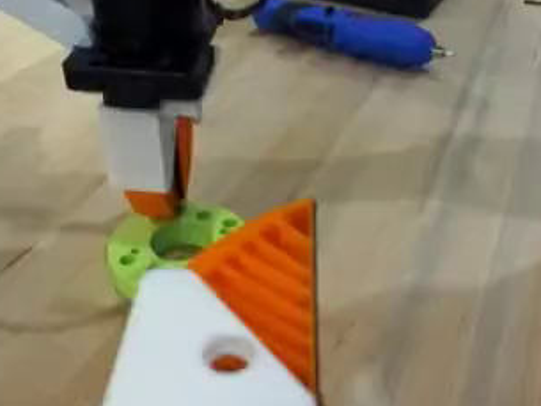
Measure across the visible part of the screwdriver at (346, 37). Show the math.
Actual span ≈ 4.5 cm
Endpoints: (343, 54), (353, 11)
Span in pixels = √((353 − 343)² + (54 − 11)²) = 44 px
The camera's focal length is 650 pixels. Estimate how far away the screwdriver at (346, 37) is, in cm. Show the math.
Distance from the camera = focal length × actual span / span in pixels = 650 × 4.5 / 44 = 66.5 cm
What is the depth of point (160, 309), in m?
0.141
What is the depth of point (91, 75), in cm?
31.4
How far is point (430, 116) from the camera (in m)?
0.591
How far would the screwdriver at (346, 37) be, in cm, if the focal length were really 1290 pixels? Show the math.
Distance from the camera = focal length × actual span / span in pixels = 1290 × 4.5 / 44 = 131.9 cm
